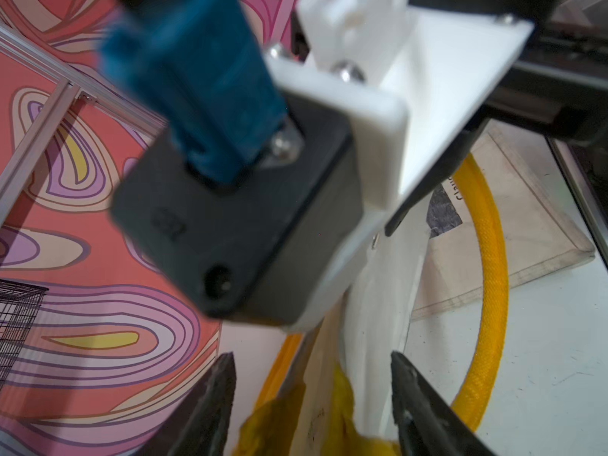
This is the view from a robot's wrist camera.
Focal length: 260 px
Query: How far would I have to move to get from the spot at (526, 46) to the spot at (95, 390) in a straight line in cm? A rough figure will do.
Result: around 71 cm
Query: Depth reading at the spot at (541, 296) in cm? A rough figure will do.
Result: around 30 cm
Query: Tell me which of the spot at (495, 40) and the spot at (77, 231) sits nearer to the lens.
Result: the spot at (495, 40)
